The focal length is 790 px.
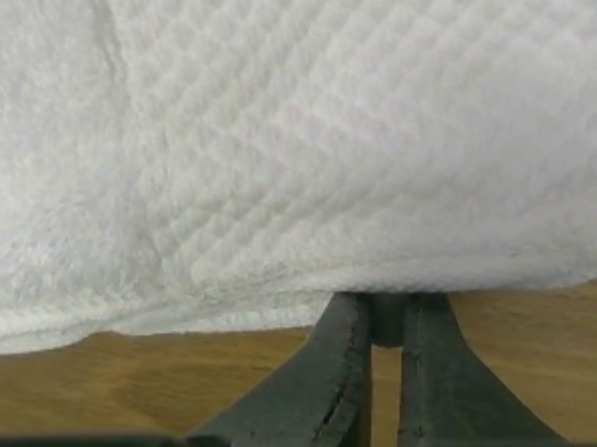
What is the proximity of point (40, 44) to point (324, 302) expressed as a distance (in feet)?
0.195

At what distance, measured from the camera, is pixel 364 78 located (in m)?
0.116

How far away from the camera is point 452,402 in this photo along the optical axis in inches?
3.39

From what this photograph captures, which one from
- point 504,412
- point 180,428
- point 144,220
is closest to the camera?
point 504,412

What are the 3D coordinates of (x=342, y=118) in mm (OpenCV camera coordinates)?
(7, -16, 118)

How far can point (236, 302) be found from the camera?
13.7 cm

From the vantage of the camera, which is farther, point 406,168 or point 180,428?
point 180,428

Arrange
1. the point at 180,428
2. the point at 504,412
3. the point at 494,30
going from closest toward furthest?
1. the point at 504,412
2. the point at 494,30
3. the point at 180,428

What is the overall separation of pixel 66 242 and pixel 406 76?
0.204 feet

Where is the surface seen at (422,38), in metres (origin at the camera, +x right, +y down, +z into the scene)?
(0.018, -0.027, 0.112)

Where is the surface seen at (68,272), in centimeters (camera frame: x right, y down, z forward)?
(-3.7, 0.8, 13.8)

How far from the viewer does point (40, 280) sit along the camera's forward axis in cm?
13.9

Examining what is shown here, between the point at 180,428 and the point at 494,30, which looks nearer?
the point at 494,30

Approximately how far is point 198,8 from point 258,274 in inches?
1.69

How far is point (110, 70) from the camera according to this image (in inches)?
4.89

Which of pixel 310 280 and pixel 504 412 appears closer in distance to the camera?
pixel 504 412

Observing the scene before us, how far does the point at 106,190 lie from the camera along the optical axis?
0.433 ft

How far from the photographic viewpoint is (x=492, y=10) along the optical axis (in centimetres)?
10.9

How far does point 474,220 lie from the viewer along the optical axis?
12.2 centimetres

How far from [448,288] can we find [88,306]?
0.061 metres

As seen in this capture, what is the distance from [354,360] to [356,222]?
1.12 inches

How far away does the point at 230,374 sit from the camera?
16.0 centimetres
